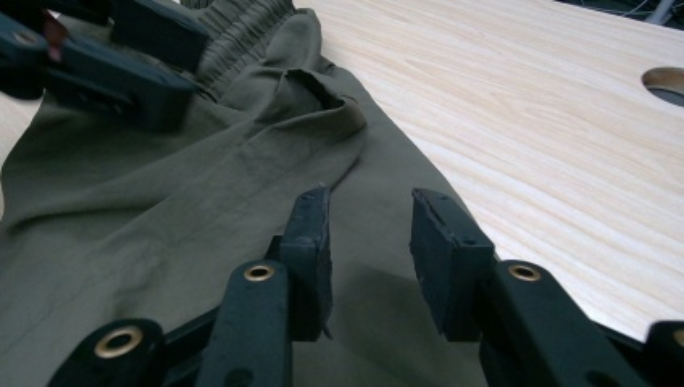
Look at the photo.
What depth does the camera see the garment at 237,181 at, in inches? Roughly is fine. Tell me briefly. 7 inches.
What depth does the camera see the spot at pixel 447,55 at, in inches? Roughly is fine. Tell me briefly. 11 inches.
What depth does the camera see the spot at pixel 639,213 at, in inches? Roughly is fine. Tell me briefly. 7 inches.
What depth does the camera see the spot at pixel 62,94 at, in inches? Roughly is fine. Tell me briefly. 4 inches.
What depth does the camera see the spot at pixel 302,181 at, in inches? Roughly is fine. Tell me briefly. 7 inches.
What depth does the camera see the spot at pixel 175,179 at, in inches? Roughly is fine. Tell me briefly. 7 inches.
